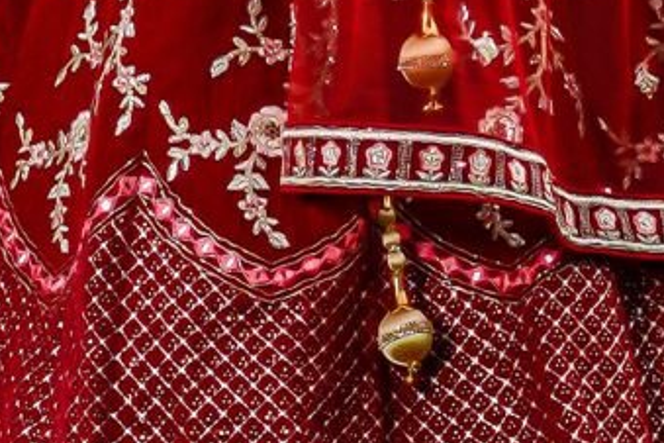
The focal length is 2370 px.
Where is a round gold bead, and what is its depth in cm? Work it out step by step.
Location: (427, 63)
Opposite edges: (422, 34), (435, 108)
Size in pixels = √((435 - 422)² + (108 - 34)²) = 75 px
Actual size ≈ 4.9 cm
Depth = focal length · actual size / size in pixels = 2370 · 4.9 / 75 = 154.8 cm
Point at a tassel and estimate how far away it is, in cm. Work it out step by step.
Location: (404, 316)
Opposite edges: (384, 196), (412, 383)
Size in pixels = √((412 - 384)² + (383 - 196)²) = 189 px
Actual size ≈ 12.2 cm
Depth = focal length · actual size / size in pixels = 2370 · 12.2 / 189 = 153.0 cm
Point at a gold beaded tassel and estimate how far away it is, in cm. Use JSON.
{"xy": [429, 40], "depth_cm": 155.4}
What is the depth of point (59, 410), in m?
1.547
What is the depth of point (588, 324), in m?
1.580
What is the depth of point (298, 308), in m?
1.563
